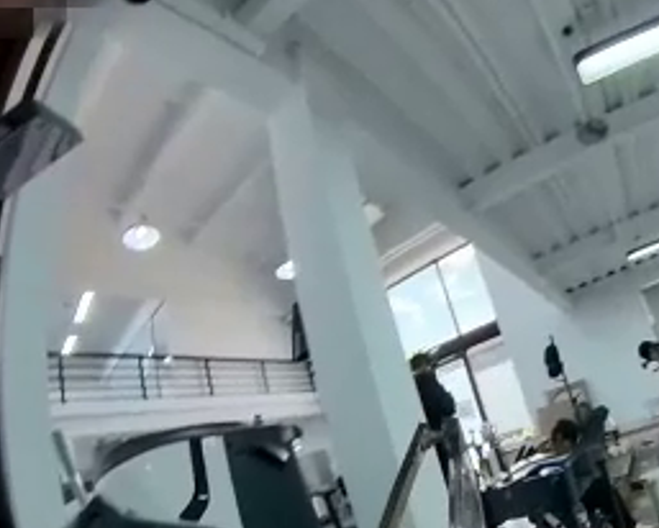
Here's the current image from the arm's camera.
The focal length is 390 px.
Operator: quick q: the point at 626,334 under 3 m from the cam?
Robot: no
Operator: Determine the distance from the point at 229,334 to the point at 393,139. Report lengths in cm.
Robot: 620.2 cm
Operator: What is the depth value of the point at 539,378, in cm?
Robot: 469.9 cm
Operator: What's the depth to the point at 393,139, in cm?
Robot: 226.3 cm
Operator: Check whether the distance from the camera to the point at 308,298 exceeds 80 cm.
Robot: yes
